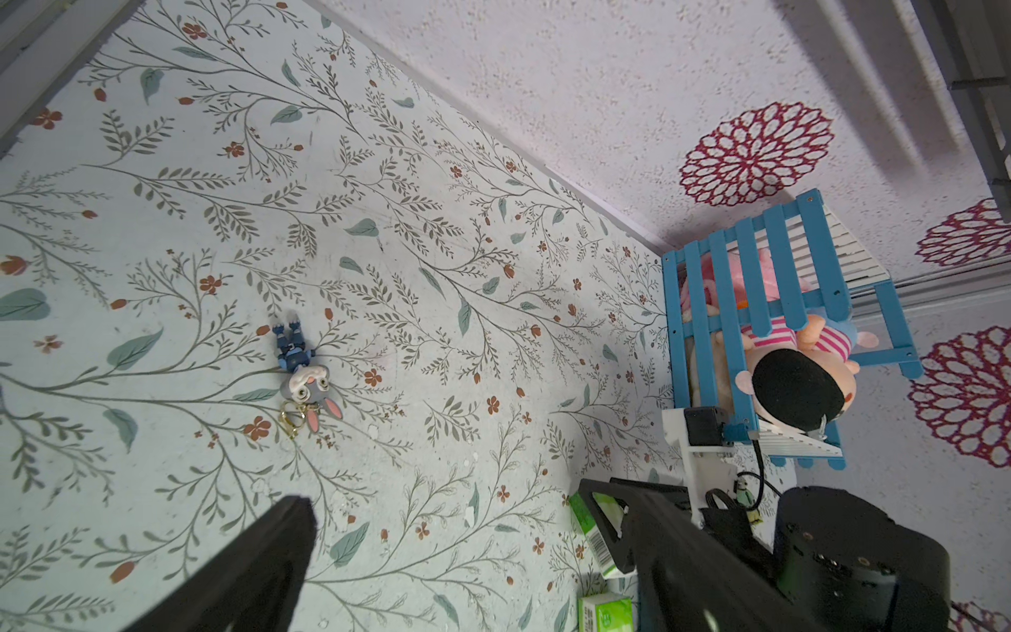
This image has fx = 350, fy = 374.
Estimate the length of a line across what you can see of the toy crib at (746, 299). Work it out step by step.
Real span ~ 37.6 cm
Edges: (666, 311), (891, 280)
Span in pixels = sqrt((891 - 666)**2 + (311 - 280)**2) = 227 px
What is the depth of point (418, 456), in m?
0.32
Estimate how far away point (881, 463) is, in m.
0.64
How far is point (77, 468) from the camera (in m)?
0.20
